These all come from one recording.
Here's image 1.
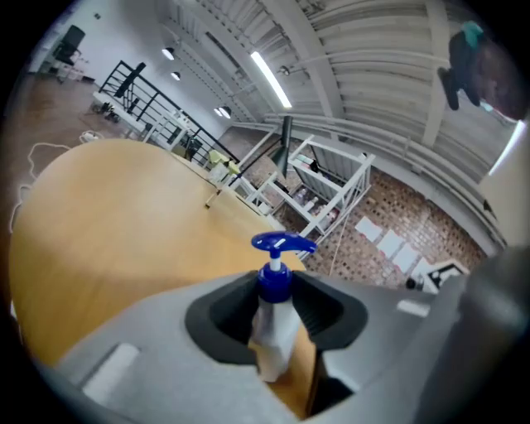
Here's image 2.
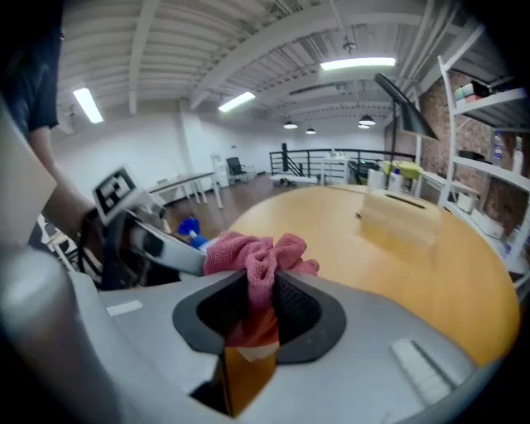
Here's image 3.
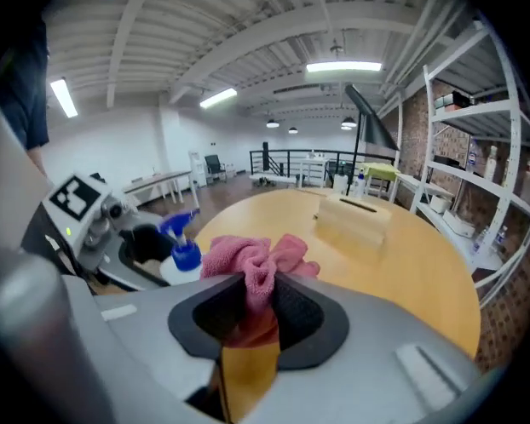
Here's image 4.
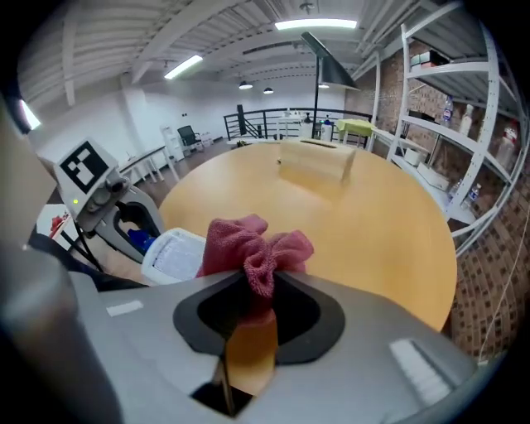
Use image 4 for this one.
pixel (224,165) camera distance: 50.6 centimeters.
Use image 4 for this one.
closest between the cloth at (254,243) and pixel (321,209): The cloth at (254,243).
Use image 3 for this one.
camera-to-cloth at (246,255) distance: 11.0 centimeters.
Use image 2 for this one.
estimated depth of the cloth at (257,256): 10.3 centimeters.
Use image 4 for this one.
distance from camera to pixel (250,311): 9.0 centimeters.
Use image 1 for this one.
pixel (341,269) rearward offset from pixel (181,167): 82.0 centimeters.
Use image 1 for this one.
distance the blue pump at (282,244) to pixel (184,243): 22.0 centimeters.
